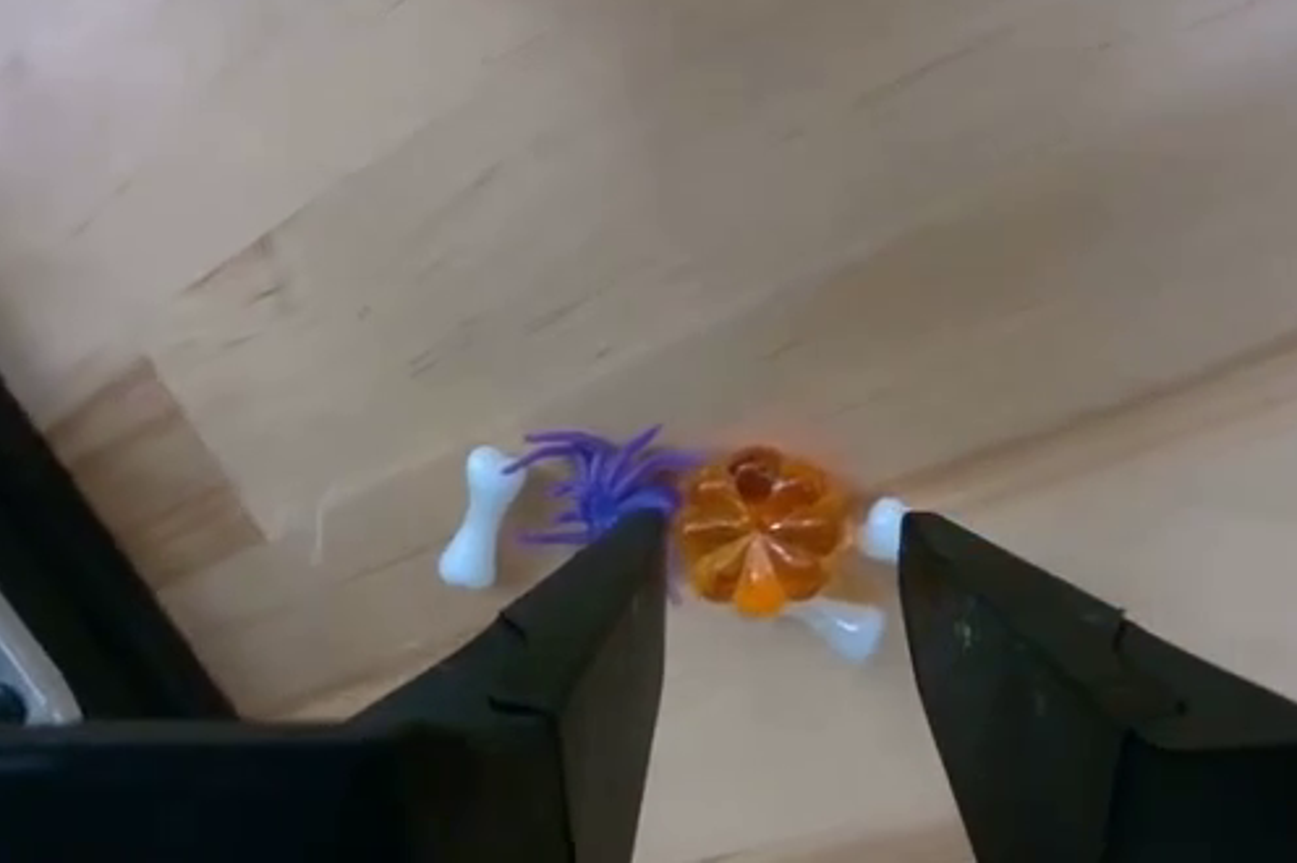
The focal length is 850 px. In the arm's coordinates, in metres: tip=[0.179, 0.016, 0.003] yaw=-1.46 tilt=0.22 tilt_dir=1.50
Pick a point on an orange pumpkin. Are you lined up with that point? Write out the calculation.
Orange pumpkin: at (757, 526)
Spot straight below the gripper: (795, 519)
Offset right in the image ≈ -0.005 m
Offset up in the image ≈ 0.000 m
Image right, in the arm's axes = (cos(yaw), sin(yaw)) = (cos(-1.46), sin(-1.46)) = (0.111, -0.994)
Image up, in the arm's axes = (-sin(yaw), cos(yaw)) = (0.994, 0.111)
Move = offset right × image right + offset up × image up = -0.005 × (0.111, -0.994) + 0.000 × (0.994, 0.111) = (-0.001, 0.005) m
Goal = tip + move = (0.179, 0.016) + (-0.001, 0.005) = (0.178, 0.021) m
Length of the move = √((-0.001)² + 0.005²) = 0.005 m
Lined up (within 0.02 m)? 0.005 < 0.02, so yes
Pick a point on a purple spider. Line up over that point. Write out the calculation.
Purple spider: at (597, 477)
Spot straight below the gripper: (795, 519)
Offset right in the image ≈ -0.032 m
Offset up in the image ≈ 0.000 m
Image right, in the arm's axes = (cos(yaw), sin(yaw)) = (cos(-1.46), sin(-1.46)) = (0.111, -0.994)
Image up, in the arm's axes = (-sin(yaw), cos(yaw)) = (0.994, 0.111)
Move = offset right × image right + offset up × image up = -0.032 × (0.111, -0.994) + 0.000 × (0.994, 0.111) = (-0.004, 0.032) m
Goal = tip + move = (0.179, 0.016) + (-0.004, 0.032) = (0.175, 0.048) m
Length of the move = √((-0.004)² + 0.032²) = 0.032 m
Lined up already (within 0.02 m)? 0.032 ≥ 0.02, so no
